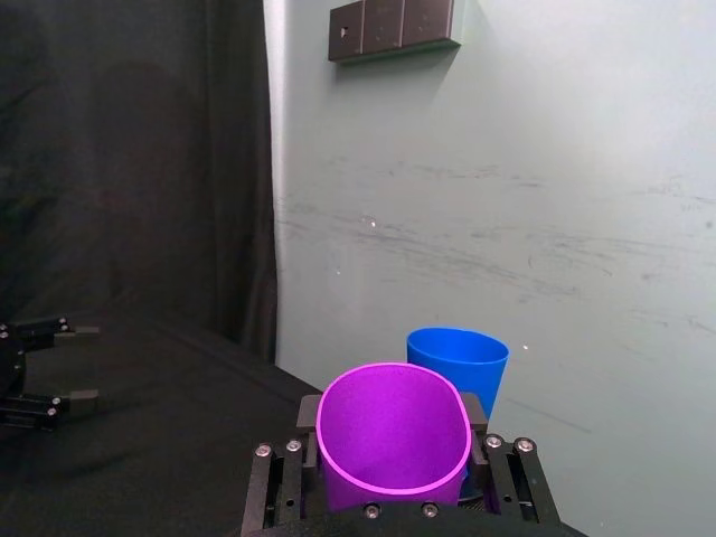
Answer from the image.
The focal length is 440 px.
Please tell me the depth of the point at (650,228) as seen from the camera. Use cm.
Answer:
About 53.3 centimeters.
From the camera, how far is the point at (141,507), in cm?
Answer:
I'd estimate 35.5 centimeters.
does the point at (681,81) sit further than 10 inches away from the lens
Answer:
yes
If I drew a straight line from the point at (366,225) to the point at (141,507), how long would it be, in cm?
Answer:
61.1 centimeters or so.
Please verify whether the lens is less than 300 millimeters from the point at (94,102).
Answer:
no
